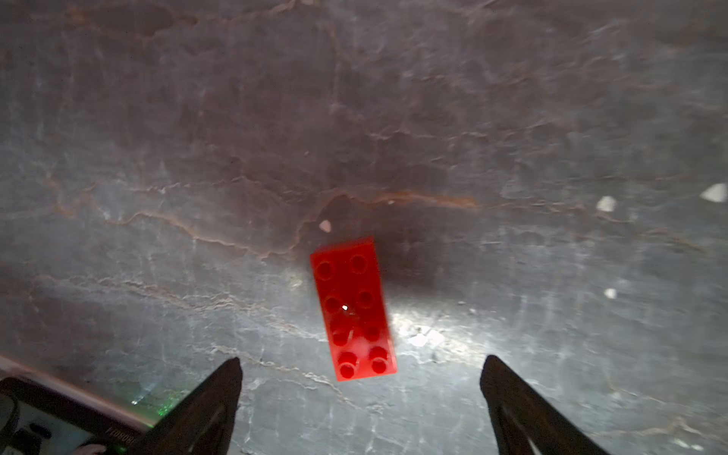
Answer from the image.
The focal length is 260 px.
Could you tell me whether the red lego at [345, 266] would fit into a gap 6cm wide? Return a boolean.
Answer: true
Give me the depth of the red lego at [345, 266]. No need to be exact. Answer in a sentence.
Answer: The depth of the red lego at [345, 266] is 12cm.
